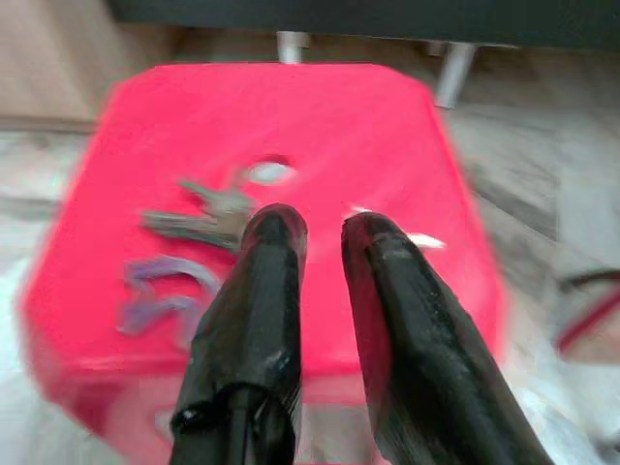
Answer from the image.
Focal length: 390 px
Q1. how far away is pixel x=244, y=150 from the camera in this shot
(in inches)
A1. 10.4 inches

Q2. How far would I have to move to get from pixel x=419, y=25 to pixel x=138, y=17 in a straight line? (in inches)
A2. 23.2 inches

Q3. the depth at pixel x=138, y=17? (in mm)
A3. 823 millimeters

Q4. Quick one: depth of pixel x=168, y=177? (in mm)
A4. 248 millimeters

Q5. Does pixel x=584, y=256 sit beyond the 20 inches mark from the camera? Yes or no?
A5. yes

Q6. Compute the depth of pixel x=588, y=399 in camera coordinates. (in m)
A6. 0.599 meters

